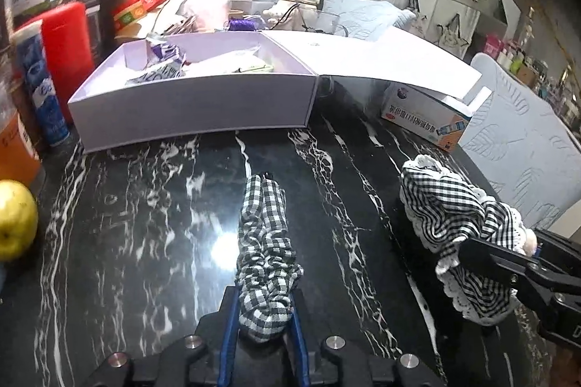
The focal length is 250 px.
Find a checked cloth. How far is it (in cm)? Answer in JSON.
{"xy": [267, 272], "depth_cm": 11.5}
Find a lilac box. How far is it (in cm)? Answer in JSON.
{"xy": [278, 98], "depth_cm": 19.8}
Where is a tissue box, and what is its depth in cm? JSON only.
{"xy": [431, 115], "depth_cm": 23.9}
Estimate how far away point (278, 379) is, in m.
0.108
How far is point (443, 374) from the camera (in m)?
0.108
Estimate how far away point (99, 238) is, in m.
0.140
